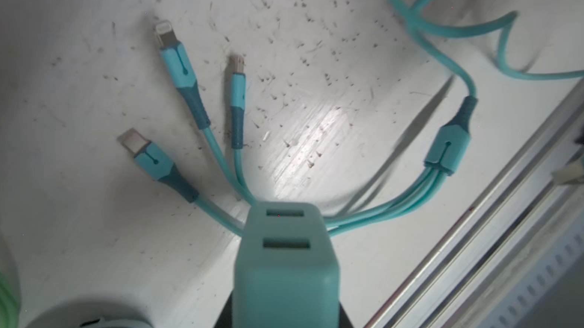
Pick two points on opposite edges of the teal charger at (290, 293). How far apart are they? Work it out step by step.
True size ≈ 2.5 cm
Endpoints: (232, 293), (339, 293)
Apparent size = 339 - 232 = 107 px
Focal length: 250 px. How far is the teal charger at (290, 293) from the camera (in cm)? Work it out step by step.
Depth = focal length · true size / apparent size = 250 · 2.5 / 107 = 5.8 cm
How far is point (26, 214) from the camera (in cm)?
11.1
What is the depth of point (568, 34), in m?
0.155
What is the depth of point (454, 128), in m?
0.129
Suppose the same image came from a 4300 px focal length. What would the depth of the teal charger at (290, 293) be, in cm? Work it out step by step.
Depth = focal length · true size / apparent size = 4300 · 2.5 / 107 = 100.5 cm
